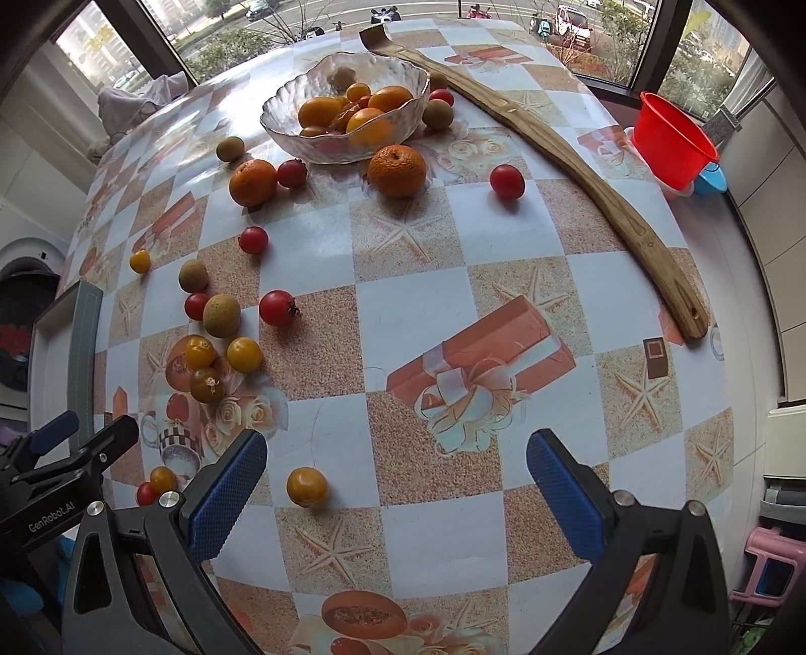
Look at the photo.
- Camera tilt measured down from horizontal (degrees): 73
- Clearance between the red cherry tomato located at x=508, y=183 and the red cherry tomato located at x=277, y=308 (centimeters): 14.1
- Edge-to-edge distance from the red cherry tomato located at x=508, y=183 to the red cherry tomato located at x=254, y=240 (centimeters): 15.0
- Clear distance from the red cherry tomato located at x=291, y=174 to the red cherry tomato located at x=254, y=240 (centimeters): 4.0
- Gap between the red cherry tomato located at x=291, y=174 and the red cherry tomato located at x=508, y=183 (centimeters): 12.8
